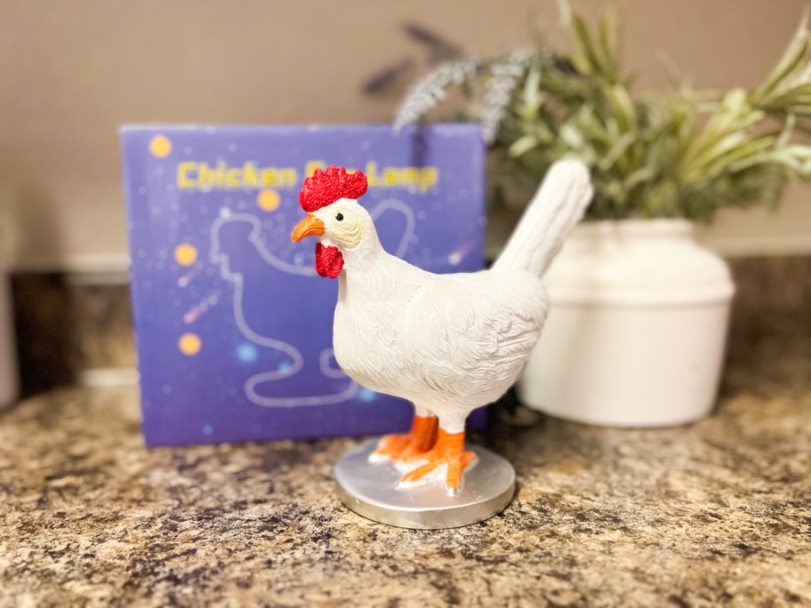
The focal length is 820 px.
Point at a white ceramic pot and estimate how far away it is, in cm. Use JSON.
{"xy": [630, 326], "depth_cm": 43.0}
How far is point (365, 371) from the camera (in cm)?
33.7
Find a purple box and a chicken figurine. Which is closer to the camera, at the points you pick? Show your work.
Purple box: pixel (268, 282), depth ~ 41.4 cm
Chicken figurine: pixel (437, 313), depth ~ 33.1 cm
Depths: 33.1 < 41.4
Closer to the camera: chicken figurine
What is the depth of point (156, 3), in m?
0.499
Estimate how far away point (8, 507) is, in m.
0.357
